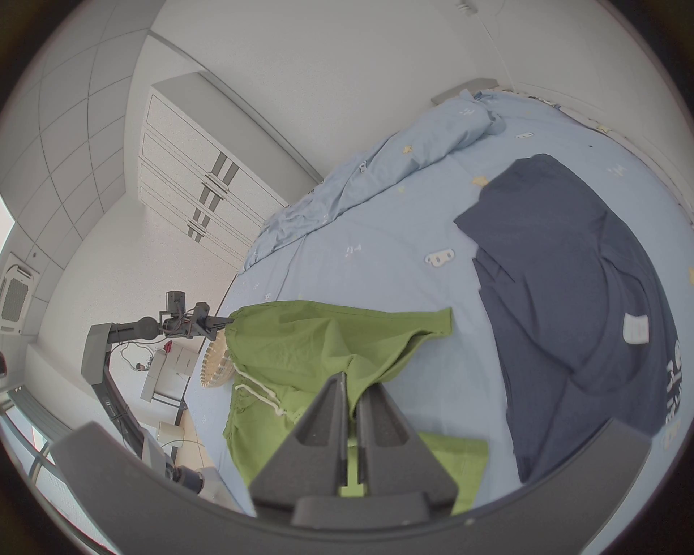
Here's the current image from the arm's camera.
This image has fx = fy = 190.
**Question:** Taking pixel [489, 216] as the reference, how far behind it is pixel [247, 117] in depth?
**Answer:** roughly 91.1 centimetres

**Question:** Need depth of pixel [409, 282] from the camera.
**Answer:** roughly 30.7 centimetres

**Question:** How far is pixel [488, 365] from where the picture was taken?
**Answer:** roughly 16.7 centimetres

